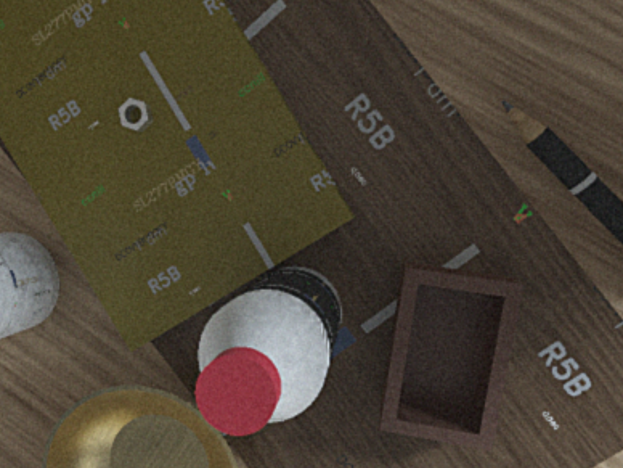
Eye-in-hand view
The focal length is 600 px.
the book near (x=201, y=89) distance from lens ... 13.5 inches
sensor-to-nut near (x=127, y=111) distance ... 13.5 inches
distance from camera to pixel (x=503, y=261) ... 14.2 inches
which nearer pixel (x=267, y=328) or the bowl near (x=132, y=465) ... pixel (x=267, y=328)
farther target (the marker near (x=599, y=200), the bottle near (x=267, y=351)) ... the marker
